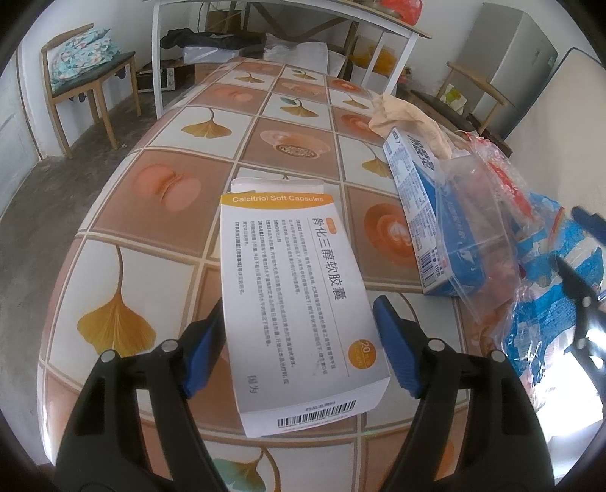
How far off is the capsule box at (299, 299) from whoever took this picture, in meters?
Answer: 0.102 m
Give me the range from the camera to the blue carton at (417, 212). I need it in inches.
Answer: 7.3 in
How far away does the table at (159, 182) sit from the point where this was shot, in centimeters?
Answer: 15.3 cm
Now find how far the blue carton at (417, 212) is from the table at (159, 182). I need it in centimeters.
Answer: 21.5 cm
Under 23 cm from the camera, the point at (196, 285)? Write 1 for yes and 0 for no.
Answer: 1
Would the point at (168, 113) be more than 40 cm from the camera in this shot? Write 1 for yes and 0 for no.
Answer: 0
